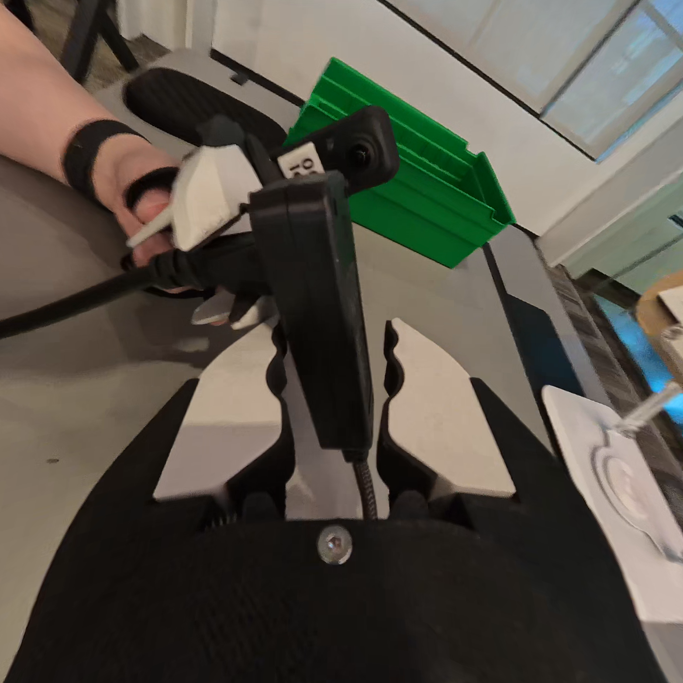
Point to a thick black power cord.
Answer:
(61, 304)

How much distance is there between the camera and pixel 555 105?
2.30 meters

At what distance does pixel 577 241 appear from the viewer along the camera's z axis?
2773mm

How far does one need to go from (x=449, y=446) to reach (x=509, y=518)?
0.058 feet

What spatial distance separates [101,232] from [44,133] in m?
0.07

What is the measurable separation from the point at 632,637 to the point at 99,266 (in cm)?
30.1

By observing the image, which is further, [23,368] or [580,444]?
[580,444]

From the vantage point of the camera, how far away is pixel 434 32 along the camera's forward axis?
6.614 feet

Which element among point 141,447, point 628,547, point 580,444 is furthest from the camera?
point 580,444

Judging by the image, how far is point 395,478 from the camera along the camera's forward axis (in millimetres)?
74

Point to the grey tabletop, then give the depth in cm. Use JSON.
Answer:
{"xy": [81, 385], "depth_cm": 17.8}

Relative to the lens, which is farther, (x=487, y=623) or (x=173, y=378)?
(x=173, y=378)

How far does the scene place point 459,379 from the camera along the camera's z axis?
3.65 inches

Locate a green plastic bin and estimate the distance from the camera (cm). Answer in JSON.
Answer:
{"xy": [426, 197], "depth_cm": 35.5}

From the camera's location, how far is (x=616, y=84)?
218.3 centimetres

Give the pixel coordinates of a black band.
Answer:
(89, 148)

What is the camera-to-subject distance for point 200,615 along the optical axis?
43mm

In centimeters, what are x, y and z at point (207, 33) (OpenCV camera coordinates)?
(-90.2, -208.7, 197.5)

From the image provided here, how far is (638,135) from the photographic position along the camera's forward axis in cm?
237.9

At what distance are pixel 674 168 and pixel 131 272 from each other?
3.58 metres

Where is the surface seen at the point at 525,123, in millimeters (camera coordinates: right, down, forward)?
(1472, -1744, 2349)

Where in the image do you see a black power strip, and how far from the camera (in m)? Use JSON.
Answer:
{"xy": [314, 289], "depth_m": 0.095}
